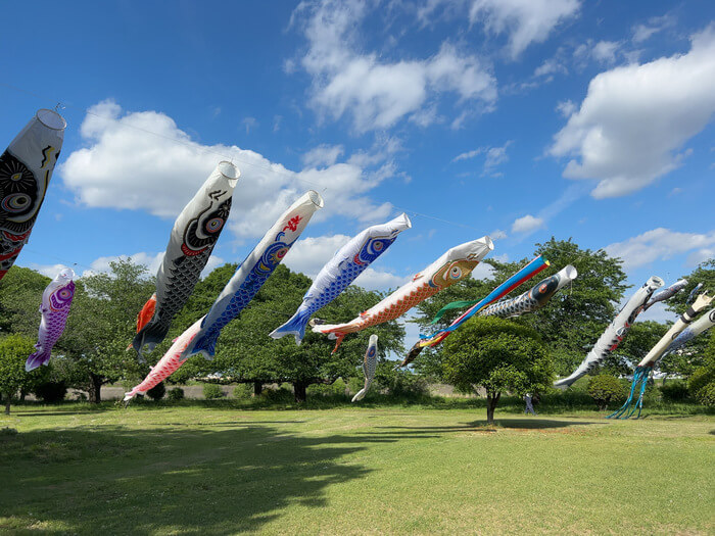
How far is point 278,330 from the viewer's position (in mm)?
10414

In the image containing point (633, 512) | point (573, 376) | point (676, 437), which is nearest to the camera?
point (633, 512)

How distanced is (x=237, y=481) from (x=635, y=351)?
74.1ft

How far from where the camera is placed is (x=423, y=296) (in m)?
11.4

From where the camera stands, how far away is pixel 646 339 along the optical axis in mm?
22719

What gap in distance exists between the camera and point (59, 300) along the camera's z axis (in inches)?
527

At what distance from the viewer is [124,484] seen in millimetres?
7762

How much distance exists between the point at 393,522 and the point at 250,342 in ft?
70.0

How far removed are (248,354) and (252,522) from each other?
2015cm

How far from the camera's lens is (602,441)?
11.7m

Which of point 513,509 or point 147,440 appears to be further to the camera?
point 147,440

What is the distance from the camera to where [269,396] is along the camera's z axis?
28.4 meters

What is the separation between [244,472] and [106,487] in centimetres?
233

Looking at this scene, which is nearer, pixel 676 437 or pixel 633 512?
pixel 633 512

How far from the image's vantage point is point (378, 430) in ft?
48.6

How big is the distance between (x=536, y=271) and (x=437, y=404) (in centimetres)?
1717

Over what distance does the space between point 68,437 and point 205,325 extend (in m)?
5.82

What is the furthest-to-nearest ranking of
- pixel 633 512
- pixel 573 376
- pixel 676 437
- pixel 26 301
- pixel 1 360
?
pixel 26 301
pixel 1 360
pixel 573 376
pixel 676 437
pixel 633 512

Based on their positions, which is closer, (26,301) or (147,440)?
(147,440)

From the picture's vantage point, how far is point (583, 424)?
52.6 ft

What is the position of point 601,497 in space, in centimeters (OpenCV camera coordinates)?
(357, 337, 654)

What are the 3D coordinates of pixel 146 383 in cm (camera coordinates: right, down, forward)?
(-585, 320, 1237)

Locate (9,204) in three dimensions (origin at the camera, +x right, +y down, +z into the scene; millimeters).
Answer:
(-5401, -983, 6922)
